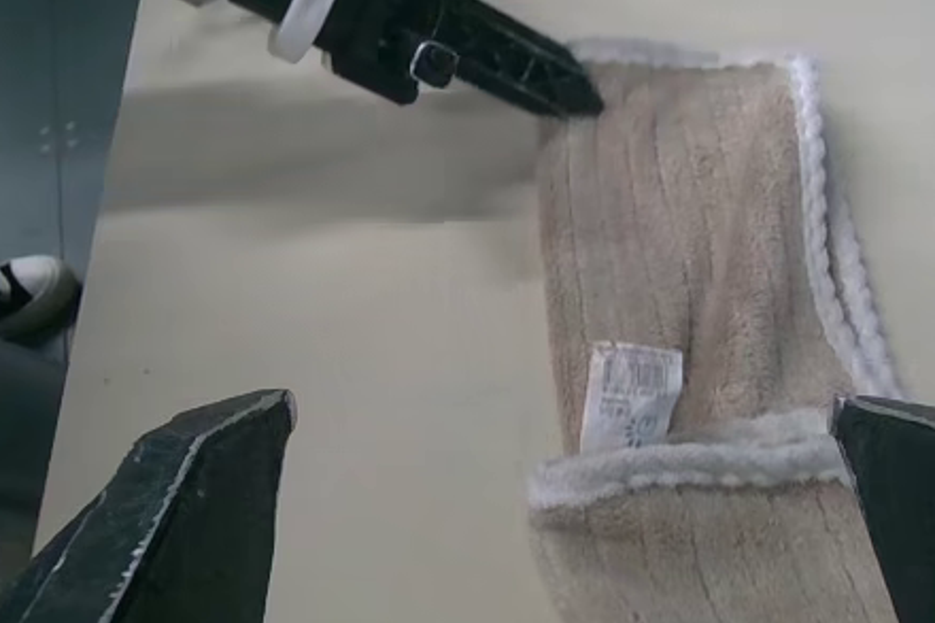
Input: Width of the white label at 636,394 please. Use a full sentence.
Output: The white label at 636,394 is roughly 2.7cm across.
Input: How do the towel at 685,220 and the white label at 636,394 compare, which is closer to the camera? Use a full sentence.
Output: From the camera's viewpoint, the closer of the towel at 685,220 and the white label at 636,394 is the white label.
